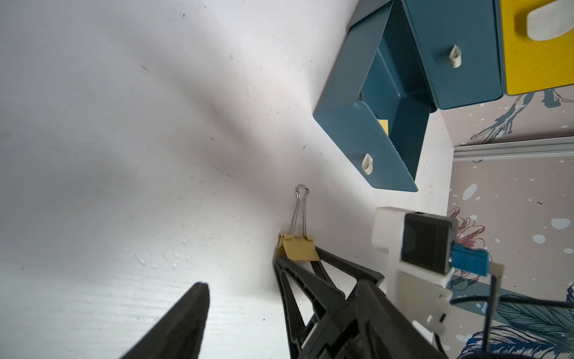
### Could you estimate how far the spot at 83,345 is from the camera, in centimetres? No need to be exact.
12

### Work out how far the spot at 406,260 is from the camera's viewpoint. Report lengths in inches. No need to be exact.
5

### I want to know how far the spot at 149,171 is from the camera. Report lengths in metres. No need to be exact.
0.14

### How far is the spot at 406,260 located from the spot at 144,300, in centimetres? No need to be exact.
18

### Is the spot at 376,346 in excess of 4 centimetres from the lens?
Yes

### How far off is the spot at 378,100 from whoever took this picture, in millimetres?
355

